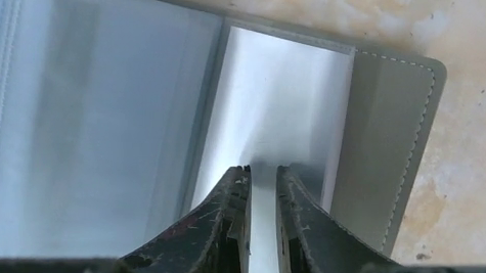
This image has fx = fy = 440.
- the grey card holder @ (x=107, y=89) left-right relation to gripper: Left.
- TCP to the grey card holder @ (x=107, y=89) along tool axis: 0.5 inches.
